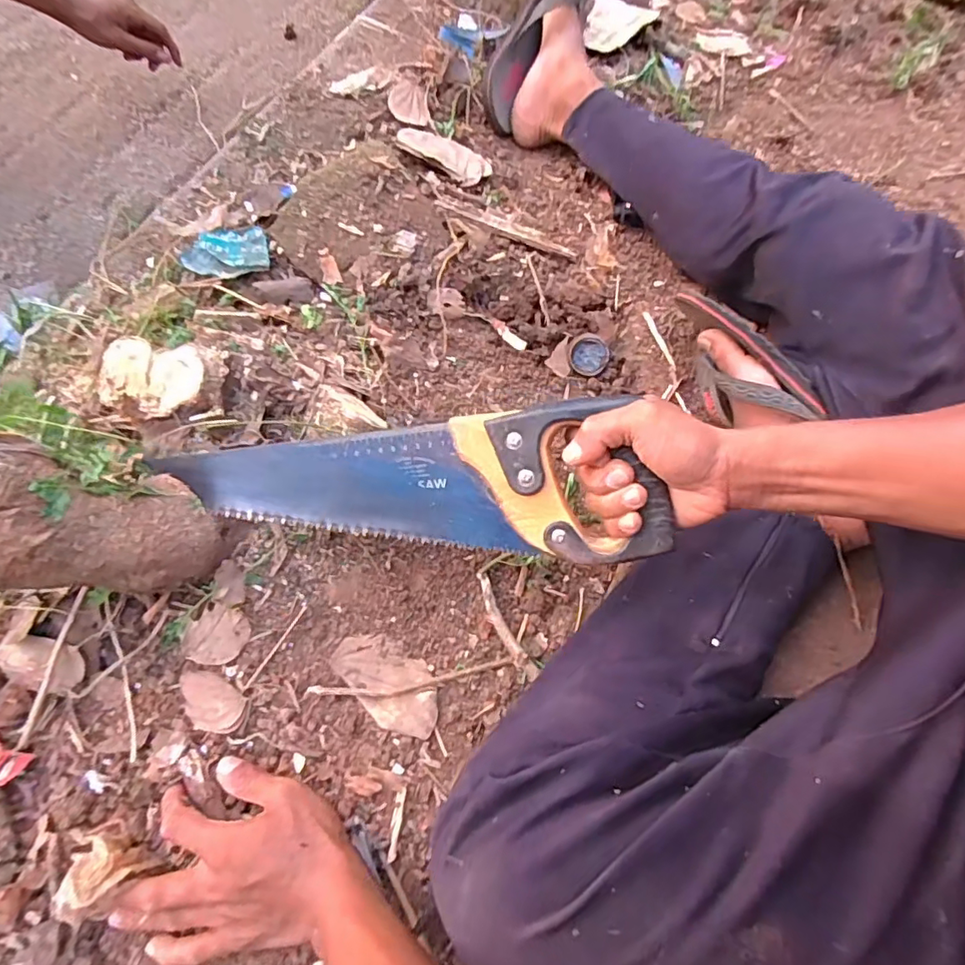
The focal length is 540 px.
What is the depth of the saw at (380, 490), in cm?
39.4
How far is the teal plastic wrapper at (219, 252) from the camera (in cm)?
56.0
